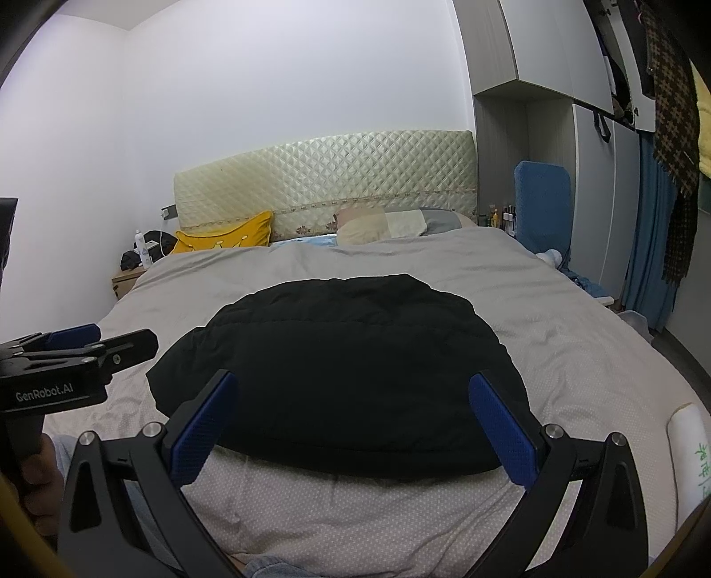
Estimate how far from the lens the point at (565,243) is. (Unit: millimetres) 1010
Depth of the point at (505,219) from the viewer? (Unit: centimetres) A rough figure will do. 135
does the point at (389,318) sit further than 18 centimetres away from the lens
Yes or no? Yes.
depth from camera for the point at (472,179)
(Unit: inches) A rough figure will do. 52
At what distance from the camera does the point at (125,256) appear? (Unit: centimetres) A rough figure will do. 133
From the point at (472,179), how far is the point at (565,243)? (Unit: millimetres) 619
